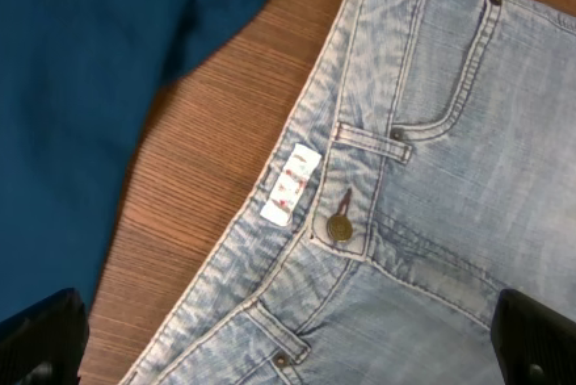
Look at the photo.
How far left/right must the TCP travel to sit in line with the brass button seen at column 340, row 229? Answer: Right: 3.1 cm
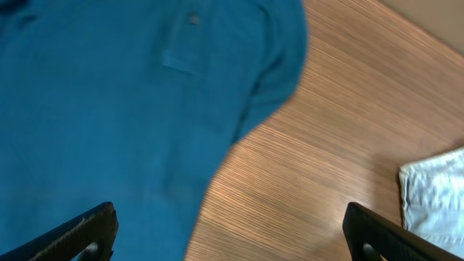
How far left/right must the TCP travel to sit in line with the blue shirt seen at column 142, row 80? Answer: Left: 8.9 cm
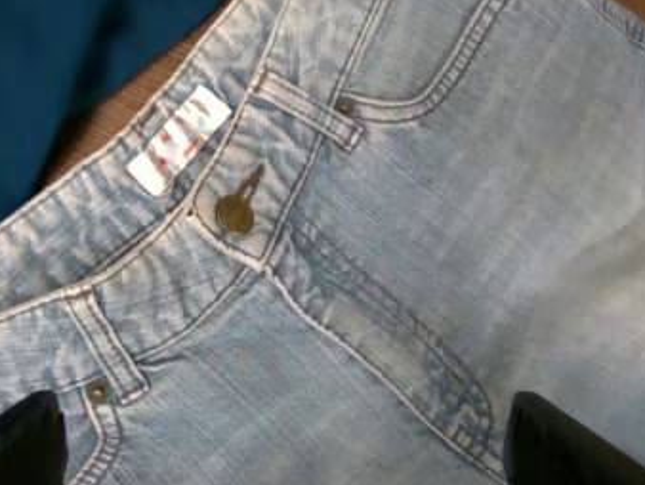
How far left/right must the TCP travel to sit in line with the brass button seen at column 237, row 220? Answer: Left: 2.3 cm
